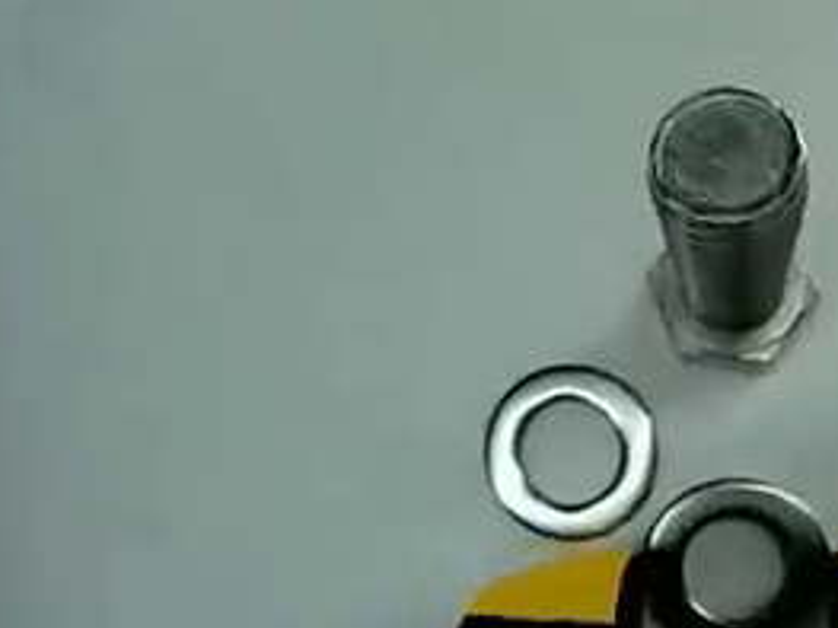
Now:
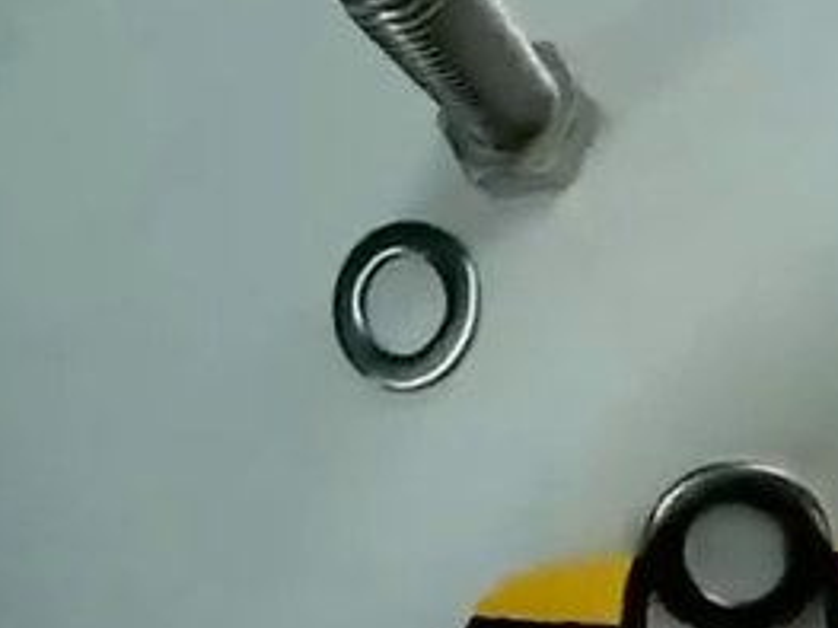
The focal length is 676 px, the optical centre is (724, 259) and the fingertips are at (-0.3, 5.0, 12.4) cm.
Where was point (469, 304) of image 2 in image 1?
[643, 464]
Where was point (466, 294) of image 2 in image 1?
[641, 455]
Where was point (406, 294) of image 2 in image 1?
[576, 442]
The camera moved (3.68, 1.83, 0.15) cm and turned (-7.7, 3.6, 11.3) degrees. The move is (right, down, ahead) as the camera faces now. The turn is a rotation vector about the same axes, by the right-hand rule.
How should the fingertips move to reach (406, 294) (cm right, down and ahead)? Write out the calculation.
Match in image 1: (576, 442)
Lens distortion: too large to triangulate
Depth by eye ≈ 13.8 cm
Right of the camera ≈ -7.1 cm
Down from the camera ≈ 0.8 cm
From the fingertips = (right, down, depth) - fingertips = (-7.1, 0.8, 13.8) - (-0.3, 5.0, 12.4) = (-6.8, -4.2, 1.4) cm
Would closing now pinch that exact spot? no
